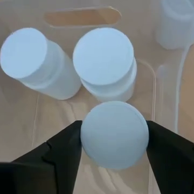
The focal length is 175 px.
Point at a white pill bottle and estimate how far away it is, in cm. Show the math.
Pixel: (115, 132)
Opposite edges: (90, 110), (139, 159)
Apparent size = sqrt((139 - 90)^2 + (159 - 110)^2) = 69 px
True size: about 3.6 cm
Depth = focal length * true size / apparent size = 175 * 3.6 / 69 = 9.1 cm
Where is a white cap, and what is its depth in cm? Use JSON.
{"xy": [86, 137], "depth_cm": 9.5}
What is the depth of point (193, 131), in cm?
14.8
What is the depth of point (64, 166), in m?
0.069
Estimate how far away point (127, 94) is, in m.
0.133
